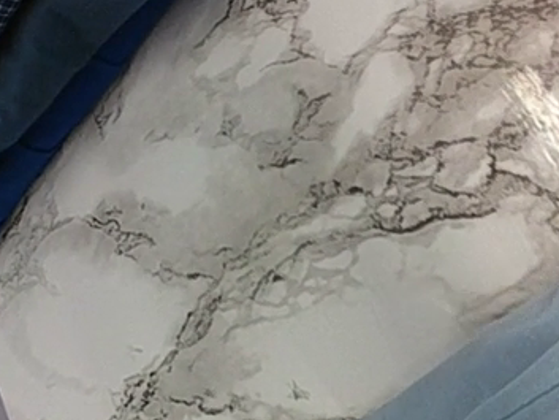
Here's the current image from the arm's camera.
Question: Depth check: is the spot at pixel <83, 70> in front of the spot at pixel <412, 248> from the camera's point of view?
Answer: no

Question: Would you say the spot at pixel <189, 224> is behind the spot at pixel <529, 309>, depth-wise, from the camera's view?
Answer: yes

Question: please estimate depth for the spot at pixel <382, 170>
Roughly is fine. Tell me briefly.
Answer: Close to 171 mm.

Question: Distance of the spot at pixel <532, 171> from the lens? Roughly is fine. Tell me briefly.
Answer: Roughly 147 mm from the viewpoint.

